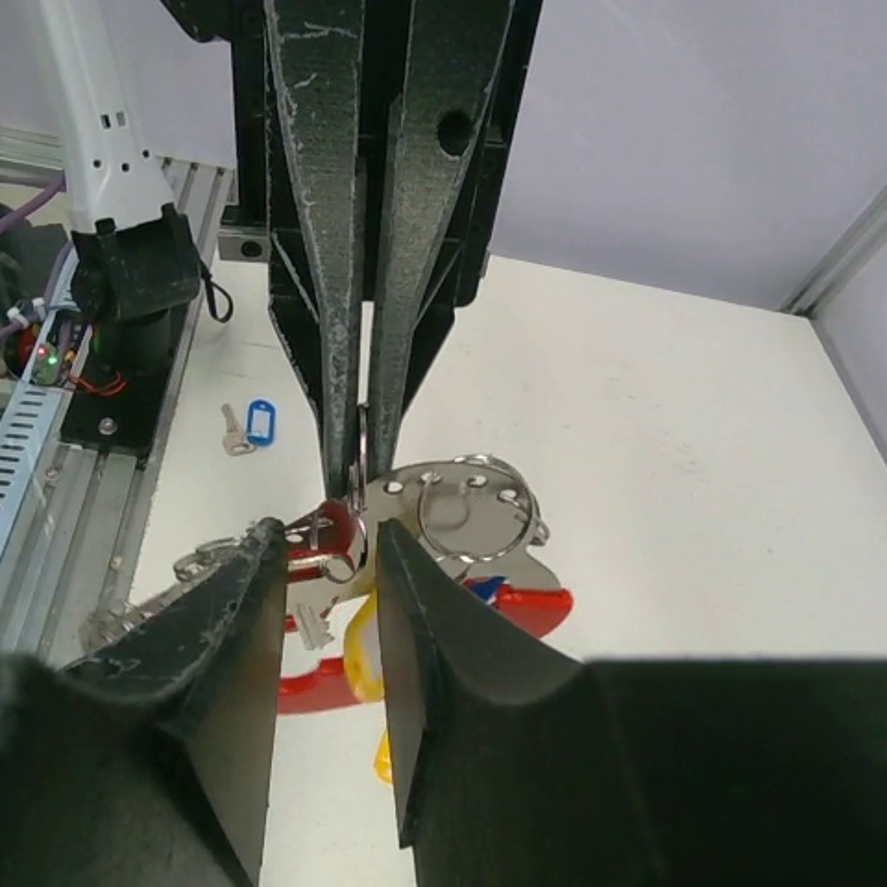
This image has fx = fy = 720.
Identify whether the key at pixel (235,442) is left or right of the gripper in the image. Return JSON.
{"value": "left"}
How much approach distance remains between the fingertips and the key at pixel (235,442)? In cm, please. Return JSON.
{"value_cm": 29.1}
